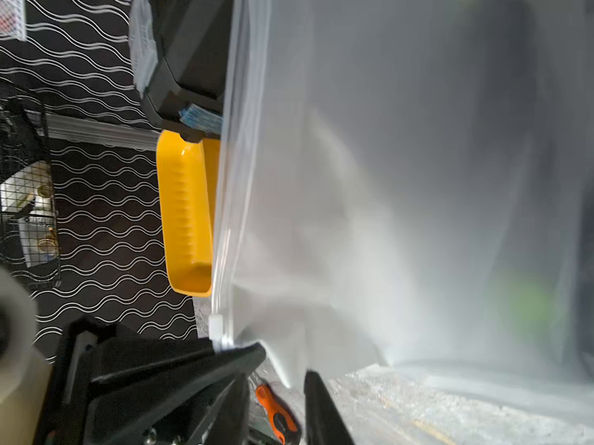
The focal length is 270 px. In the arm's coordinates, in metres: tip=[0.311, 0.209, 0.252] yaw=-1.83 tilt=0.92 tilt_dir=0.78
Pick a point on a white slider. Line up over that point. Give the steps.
White slider: pixel (217, 326)
Going straight down, the gripper lands at: (470, 284)
Gap right in the picture: about -0.049 m
Gap up in the picture: about 0.007 m (measured in the arm's xy plane; from this camera angle, the point appears below the landing spot)
Picture right, in the arm's axes = (cos(yaw), sin(yaw)) = (cos(-1.83), sin(-1.83)) = (-0.256, -0.967)
Picture up, in the arm's axes = (-sin(yaw), cos(yaw)) = (0.967, -0.256)
Move = gap right * picture right + gap up * picture up = -0.049 * (-0.256, -0.967) + 0.007 * (0.967, -0.256) = (0.019, 0.046) m
New position = tip + move = (0.311, 0.209) + (0.019, 0.046) = (0.330, 0.255) m
Distance to move = sqrt(0.019^2 + 0.046^2) = 0.050 m
Lined up before the move (within 0.02 m)? 0.050 >= 0.02, so no
